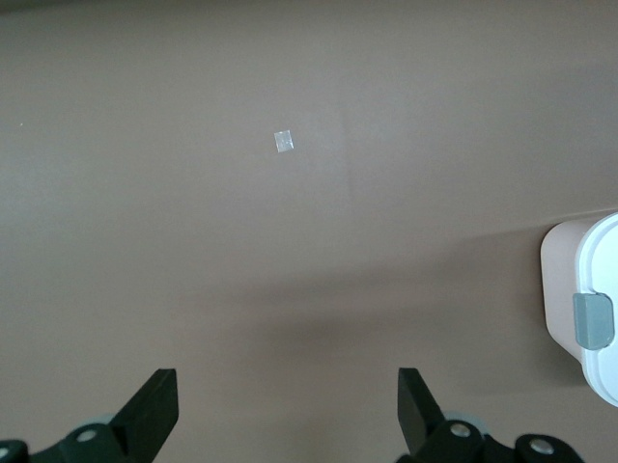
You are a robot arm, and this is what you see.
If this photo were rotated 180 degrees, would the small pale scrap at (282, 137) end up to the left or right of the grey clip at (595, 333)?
right
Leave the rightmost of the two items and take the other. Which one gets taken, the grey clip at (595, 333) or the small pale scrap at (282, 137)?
the small pale scrap
